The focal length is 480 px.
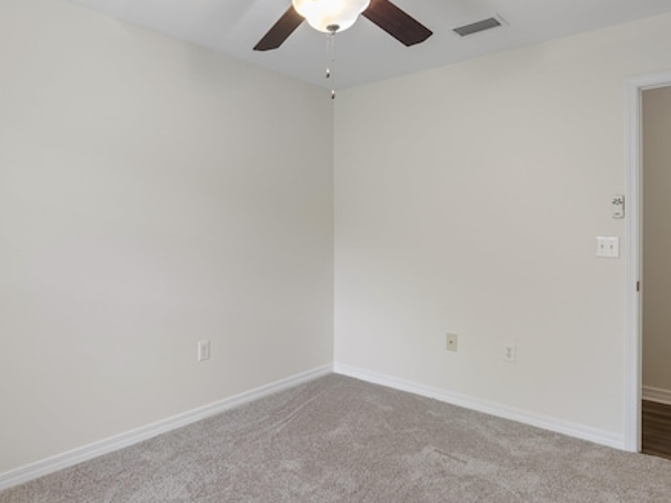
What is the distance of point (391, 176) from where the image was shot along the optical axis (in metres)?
3.69

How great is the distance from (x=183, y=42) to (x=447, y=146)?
1.85 meters

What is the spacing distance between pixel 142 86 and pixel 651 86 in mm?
2784

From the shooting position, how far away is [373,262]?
380cm

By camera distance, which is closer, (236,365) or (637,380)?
(637,380)

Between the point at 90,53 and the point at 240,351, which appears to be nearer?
the point at 90,53

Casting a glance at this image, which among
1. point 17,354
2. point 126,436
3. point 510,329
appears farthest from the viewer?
point 510,329

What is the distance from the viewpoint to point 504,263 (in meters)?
3.18

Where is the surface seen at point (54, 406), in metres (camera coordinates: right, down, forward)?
(-1.43, 0.79, 2.34)

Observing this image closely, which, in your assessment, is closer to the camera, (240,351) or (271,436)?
(271,436)

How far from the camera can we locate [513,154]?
3.14 meters

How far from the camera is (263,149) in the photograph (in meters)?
3.42

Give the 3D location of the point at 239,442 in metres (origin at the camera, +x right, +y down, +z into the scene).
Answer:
(-0.56, 1.09, 2.69)

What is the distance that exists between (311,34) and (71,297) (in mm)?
1969

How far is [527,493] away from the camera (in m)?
2.23

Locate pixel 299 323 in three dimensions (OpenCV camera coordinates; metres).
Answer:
(-0.29, 0.57, 3.73)

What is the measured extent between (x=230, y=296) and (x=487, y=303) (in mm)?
1724

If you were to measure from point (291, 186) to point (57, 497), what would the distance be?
7.95 ft

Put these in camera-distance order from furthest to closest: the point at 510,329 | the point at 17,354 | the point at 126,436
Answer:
the point at 510,329 → the point at 126,436 → the point at 17,354

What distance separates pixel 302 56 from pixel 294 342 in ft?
6.73

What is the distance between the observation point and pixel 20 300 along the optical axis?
222cm

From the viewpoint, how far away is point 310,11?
64.9 inches

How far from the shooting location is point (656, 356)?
3665 mm
